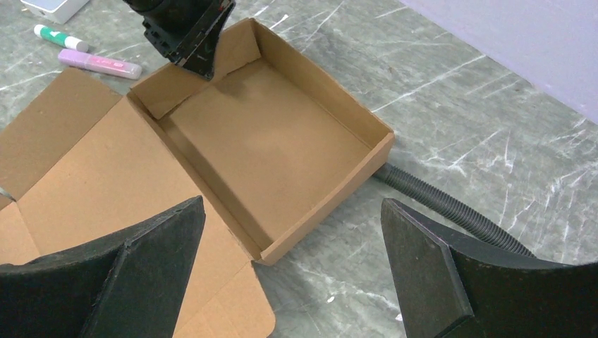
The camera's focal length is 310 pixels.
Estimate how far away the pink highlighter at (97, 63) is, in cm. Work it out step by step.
True size ≈ 12.1 cm
Edges: (59, 55), (140, 73)
Apparent size = sqrt((140 - 59)^2 + (73 - 55)^2) = 83 px
Distance = focal length * true size / apparent size = 310 * 12.1 / 83 = 45.2 cm
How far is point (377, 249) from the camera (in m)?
0.349
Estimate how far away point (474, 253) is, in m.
0.077
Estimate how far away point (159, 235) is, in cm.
10.3
